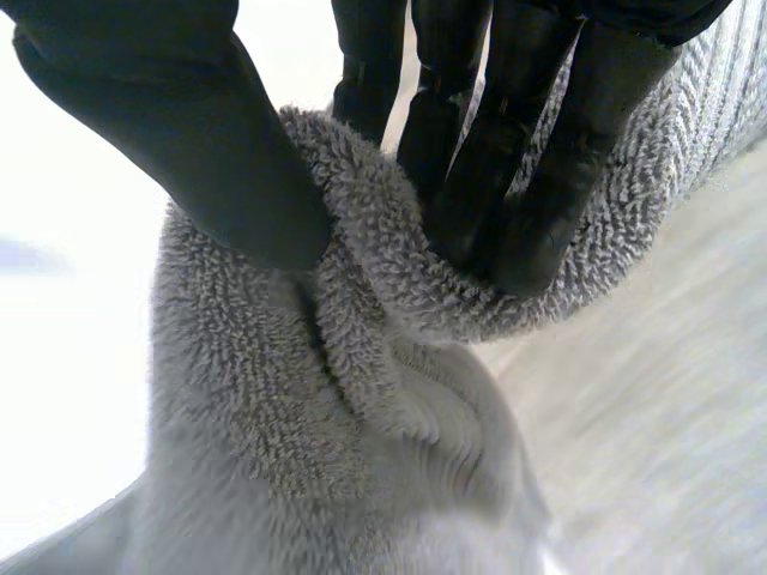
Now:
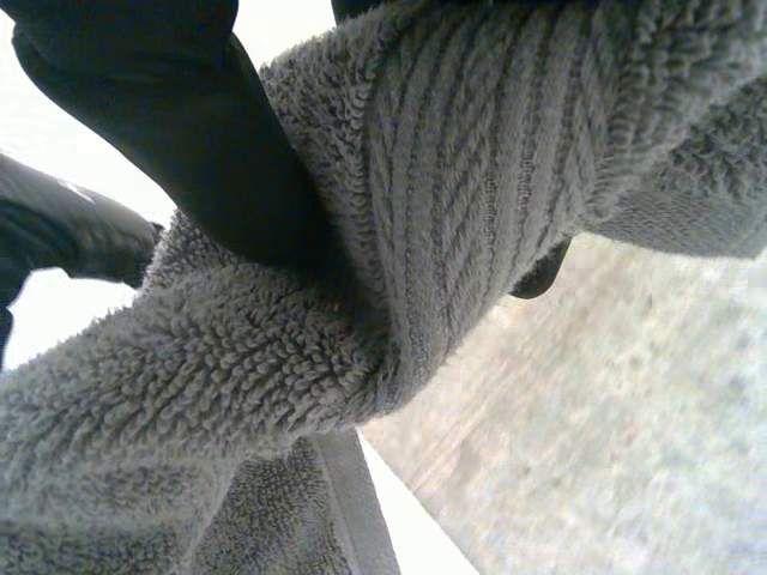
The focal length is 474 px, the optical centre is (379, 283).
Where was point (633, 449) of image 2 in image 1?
[675, 391]
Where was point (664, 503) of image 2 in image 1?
[705, 446]
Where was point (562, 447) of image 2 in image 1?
[599, 387]
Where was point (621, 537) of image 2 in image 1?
[656, 478]
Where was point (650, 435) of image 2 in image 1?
[694, 376]
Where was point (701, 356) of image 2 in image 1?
[757, 295]
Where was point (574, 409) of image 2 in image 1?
[614, 349]
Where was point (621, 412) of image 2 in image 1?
[664, 353]
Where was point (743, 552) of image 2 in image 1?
out of view
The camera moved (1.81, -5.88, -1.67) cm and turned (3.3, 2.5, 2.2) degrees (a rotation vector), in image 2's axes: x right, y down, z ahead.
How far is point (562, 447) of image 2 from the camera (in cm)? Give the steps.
In image 1: (599, 387)
Lens distortion: small
Corrected for the turn = (599, 387) rotated by (-3.3, -2.5, -2.2) degrees = (581, 406)
Shift in y = 406 − 447 = -41 px
Pixels from centre = 406 − 283 = 123 px
Depth = (focal length × move down − pixels from centre × move ahead) / shift = (474 × (-5.88) − 123 × (-1.67)) / (-41) = (-2787.12 − (-205.41)) / (-41) = -2581.71 / (-41) = 63.0 cm
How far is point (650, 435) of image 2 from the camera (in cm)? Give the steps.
In image 1: (694, 376)
Lens distortion: small
Corrected for the turn = (694, 376) rotated by (-3.3, -2.5, -2.2) degrees = (672, 390)
Shift in y = 390 − 435 = -45 px
Pixels from centre = 390 − 283 = 107 px
Depth = (focal length × move down − pixels from centre × move ahead) / shift = (474 × (-5.88) − 107 × (-1.67)) / (-45) = (-2787.12 − (-178.69)) / (-45) = -2608.43 / (-45) = 58.0 cm
